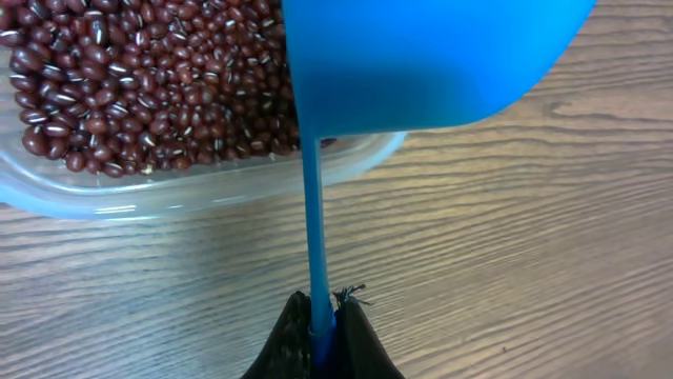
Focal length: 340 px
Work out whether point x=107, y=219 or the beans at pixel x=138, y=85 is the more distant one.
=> point x=107, y=219
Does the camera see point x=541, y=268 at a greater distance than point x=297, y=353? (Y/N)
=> Y
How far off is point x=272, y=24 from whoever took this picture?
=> 6.2 inches
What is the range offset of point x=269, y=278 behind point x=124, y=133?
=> 2.5 inches
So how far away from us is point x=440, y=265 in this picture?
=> 9.6 inches
